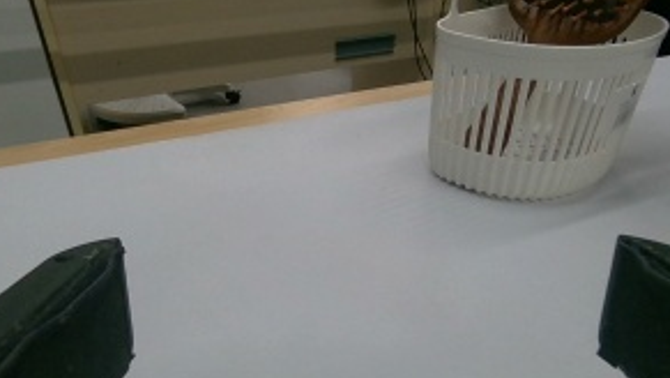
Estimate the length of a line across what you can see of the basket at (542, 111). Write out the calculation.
Real span ≈ 13.1 cm
Edge pixels: (435, 56), (628, 126)
Span in the image = √((628 − 435)² + (126 − 56)²) = 205 px
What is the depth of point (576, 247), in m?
0.285
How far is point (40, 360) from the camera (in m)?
0.066
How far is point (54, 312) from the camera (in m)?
0.069
